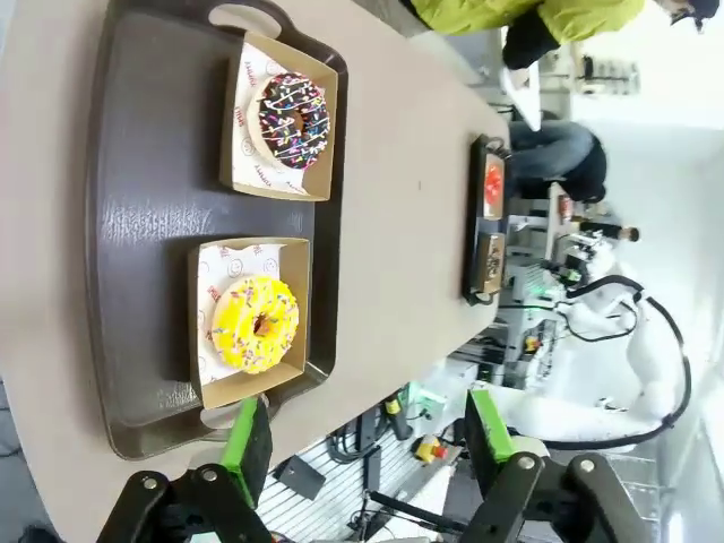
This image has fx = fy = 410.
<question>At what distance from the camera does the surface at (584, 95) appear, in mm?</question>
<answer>4031 mm</answer>
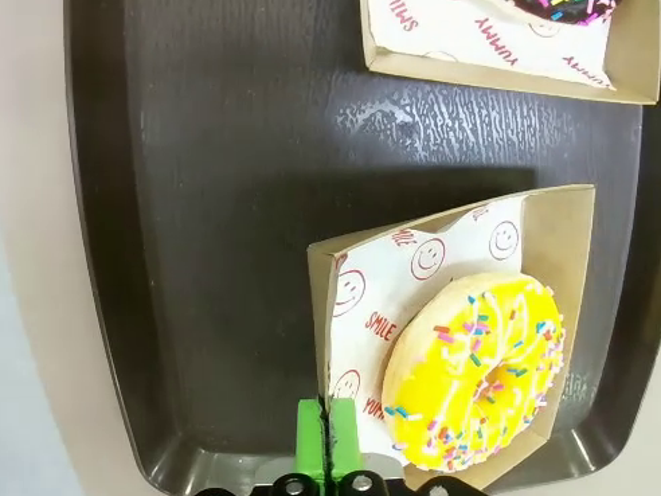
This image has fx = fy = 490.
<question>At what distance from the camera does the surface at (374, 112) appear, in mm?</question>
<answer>208 mm</answer>
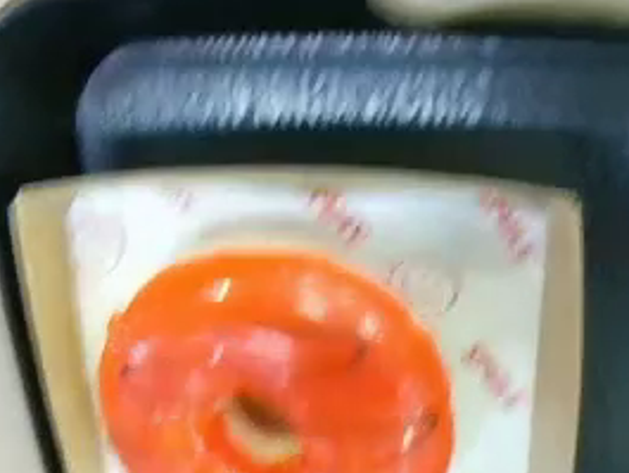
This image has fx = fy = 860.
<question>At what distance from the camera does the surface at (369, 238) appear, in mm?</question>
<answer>209 mm</answer>
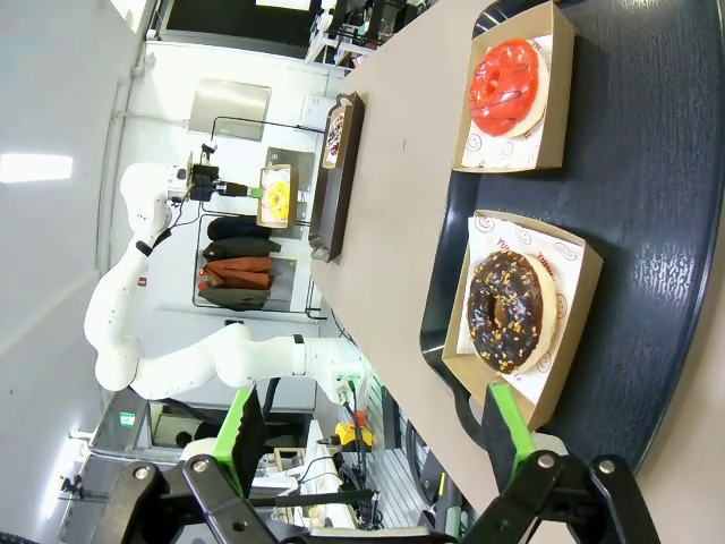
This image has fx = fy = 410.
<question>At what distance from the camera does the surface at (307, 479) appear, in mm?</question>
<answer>1163 mm</answer>
